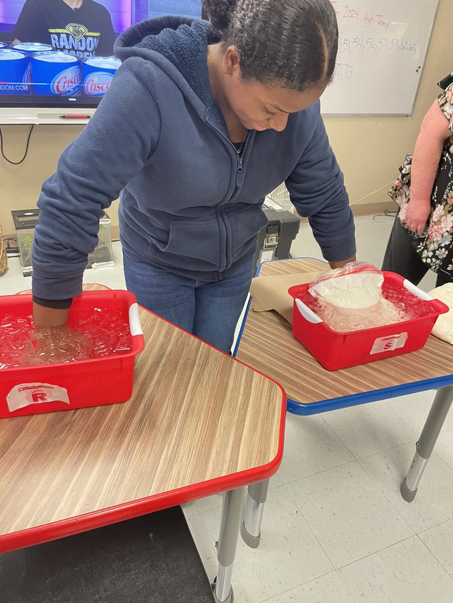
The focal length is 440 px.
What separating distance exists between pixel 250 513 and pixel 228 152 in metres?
1.00

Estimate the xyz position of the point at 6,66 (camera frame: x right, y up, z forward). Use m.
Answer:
(-1.11, 1.19, 2.20)

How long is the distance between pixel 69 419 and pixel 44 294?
224 millimetres

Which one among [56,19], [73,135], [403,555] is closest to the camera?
[403,555]

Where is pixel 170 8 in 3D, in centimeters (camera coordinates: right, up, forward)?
(-30, 160, 238)

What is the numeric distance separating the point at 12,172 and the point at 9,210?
247mm

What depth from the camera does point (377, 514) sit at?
143cm

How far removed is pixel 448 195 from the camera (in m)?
1.41

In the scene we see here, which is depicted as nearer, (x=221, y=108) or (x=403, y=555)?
(x=221, y=108)

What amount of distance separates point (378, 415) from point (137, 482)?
4.58ft

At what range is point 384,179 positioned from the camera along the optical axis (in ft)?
12.4

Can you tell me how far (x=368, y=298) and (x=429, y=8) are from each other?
3.17 m

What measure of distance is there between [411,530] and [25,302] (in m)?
1.34

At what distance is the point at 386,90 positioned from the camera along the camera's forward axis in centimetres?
332

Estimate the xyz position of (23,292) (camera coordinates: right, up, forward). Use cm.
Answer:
(-46, 2, 99)

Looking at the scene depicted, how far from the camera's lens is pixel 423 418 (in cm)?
181

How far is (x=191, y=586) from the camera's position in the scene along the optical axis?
2.89 ft

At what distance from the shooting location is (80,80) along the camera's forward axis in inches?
94.2

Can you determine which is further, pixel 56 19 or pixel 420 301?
pixel 56 19

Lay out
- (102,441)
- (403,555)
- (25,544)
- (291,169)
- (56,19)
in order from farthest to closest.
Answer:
1. (56,19)
2. (403,555)
3. (291,169)
4. (102,441)
5. (25,544)

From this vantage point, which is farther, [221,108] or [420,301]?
[420,301]

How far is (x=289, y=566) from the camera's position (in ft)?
4.18

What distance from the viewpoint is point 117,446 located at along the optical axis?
712mm
